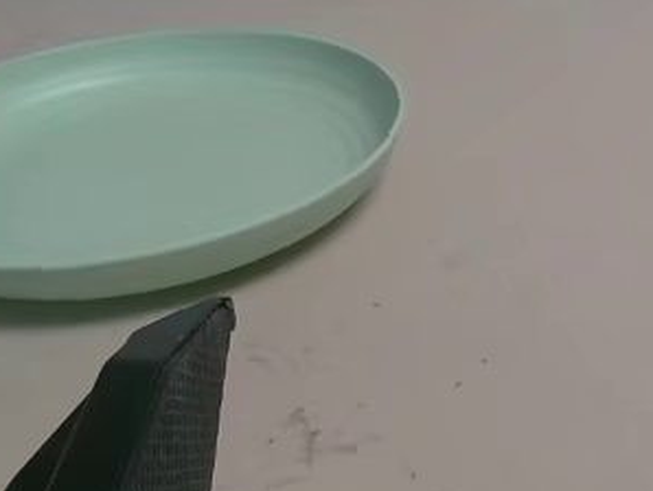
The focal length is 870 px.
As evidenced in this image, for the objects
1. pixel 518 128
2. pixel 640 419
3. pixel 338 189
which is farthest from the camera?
pixel 518 128

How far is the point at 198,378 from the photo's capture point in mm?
113

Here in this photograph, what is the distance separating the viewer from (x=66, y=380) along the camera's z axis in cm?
25.4

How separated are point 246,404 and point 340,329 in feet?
0.128

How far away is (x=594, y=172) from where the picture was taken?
326 millimetres

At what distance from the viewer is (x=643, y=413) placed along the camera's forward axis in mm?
223

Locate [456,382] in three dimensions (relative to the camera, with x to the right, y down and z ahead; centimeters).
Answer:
(3.7, 3.8, 23.9)

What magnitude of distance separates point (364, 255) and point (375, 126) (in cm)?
7.2

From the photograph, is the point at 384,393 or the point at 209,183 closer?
the point at 384,393

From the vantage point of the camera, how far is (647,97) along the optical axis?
376 millimetres

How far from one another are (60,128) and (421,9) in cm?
21.3

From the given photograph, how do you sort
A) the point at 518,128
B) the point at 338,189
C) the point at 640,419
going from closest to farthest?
the point at 640,419 → the point at 338,189 → the point at 518,128

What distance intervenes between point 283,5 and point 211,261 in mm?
282

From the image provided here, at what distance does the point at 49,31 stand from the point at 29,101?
0.126m

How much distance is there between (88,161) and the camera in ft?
1.172

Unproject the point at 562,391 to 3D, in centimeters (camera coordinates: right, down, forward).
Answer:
(6.5, 4.0, 23.3)

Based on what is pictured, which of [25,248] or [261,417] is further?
[25,248]

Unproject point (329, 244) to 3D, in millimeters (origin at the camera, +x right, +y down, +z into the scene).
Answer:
(2, 0, 298)

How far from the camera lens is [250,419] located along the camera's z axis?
234mm

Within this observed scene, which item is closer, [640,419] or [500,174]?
[640,419]

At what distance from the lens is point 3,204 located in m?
0.328

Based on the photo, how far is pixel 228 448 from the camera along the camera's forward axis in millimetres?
226

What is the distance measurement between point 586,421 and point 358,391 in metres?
0.063
